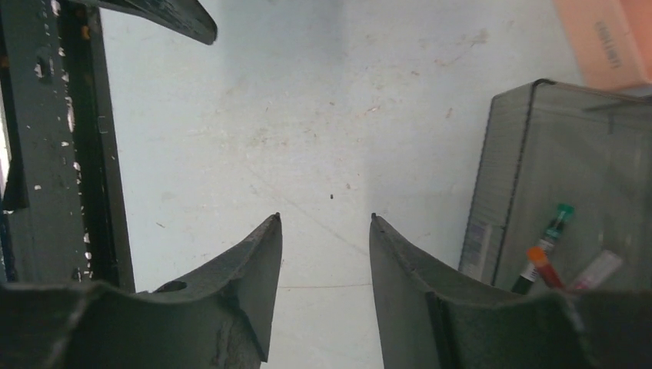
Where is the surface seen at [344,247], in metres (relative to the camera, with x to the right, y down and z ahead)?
(0.011, 0.046, 0.247)

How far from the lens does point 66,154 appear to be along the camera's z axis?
23.9cm

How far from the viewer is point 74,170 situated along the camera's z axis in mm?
240

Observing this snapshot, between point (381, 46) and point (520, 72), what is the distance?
3.98 inches

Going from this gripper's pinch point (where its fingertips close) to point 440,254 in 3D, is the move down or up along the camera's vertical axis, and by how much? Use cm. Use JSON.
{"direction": "down", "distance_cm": 3.5}

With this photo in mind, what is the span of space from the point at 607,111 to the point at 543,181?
63 mm

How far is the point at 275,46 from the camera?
0.233m

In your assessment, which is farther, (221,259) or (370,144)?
(370,144)

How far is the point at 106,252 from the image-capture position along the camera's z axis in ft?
0.822

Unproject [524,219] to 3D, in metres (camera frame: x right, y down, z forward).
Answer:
(0.144, 0.026, 0.242)

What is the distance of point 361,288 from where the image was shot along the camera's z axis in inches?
9.85

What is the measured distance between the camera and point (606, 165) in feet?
0.778

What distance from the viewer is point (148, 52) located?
9.21 inches

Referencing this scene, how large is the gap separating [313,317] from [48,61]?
0.267 metres

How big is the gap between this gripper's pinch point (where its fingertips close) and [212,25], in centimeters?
9.4

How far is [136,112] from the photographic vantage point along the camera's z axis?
23.8cm

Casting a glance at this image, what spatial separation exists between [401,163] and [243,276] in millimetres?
180

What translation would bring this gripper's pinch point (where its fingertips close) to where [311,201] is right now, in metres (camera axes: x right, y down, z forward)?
(-0.011, -0.004, 0.094)

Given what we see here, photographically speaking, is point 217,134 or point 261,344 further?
point 217,134

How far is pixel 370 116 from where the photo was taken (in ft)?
0.779

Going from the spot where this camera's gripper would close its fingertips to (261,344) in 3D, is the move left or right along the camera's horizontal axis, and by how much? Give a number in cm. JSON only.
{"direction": "left", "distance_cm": 1.9}

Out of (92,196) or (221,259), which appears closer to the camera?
(221,259)

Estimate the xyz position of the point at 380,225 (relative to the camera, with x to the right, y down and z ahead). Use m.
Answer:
(0.020, 0.016, 0.128)

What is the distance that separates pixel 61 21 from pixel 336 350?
313mm

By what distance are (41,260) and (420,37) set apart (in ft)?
1.061
